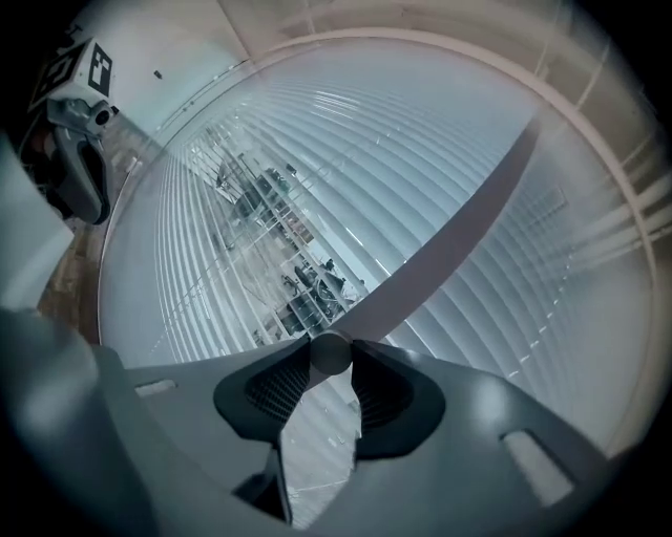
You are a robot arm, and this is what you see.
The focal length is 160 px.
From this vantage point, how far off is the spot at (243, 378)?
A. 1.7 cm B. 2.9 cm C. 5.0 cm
C
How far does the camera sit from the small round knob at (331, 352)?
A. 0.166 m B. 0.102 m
B
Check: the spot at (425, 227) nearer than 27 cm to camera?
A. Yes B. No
A
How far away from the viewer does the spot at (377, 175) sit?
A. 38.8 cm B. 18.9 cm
B
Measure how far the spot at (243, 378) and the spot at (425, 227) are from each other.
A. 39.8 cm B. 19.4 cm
B
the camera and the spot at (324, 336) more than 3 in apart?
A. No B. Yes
B
